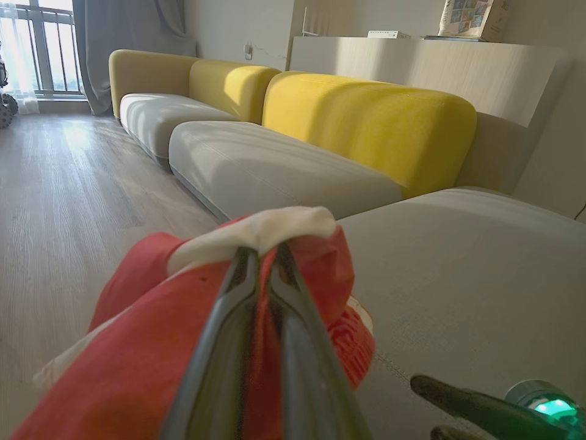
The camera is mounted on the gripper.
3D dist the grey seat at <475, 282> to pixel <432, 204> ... 40 centimetres
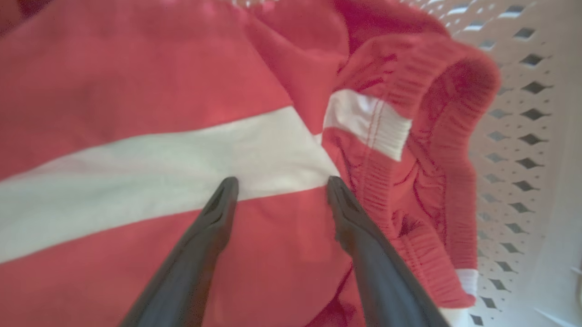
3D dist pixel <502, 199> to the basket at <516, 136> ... 4 centimetres
